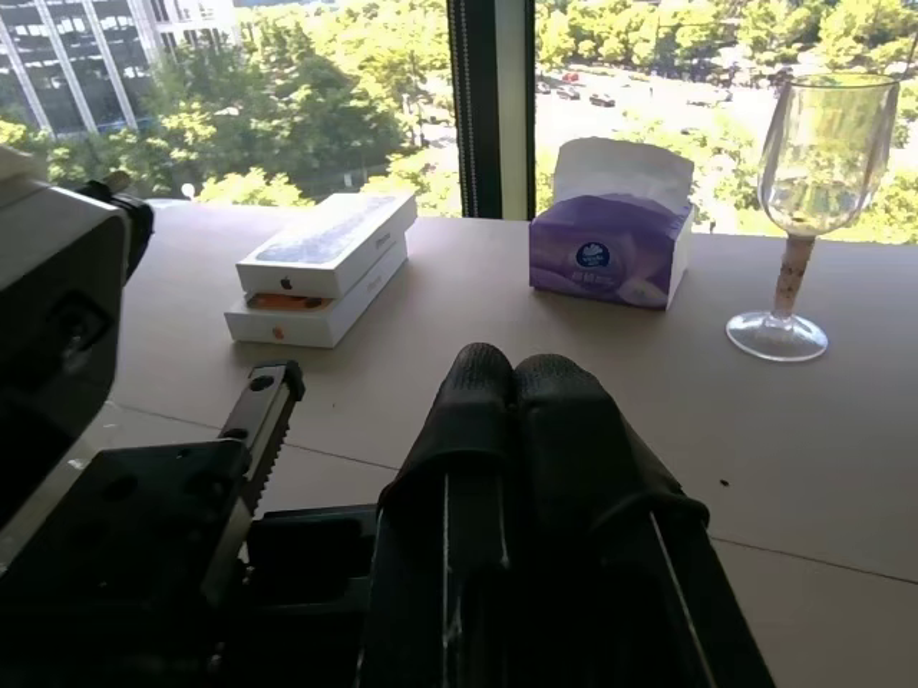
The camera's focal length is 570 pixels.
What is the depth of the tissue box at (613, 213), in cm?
43.2
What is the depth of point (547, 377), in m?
0.081
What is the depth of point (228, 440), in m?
0.112
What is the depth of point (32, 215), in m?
0.081
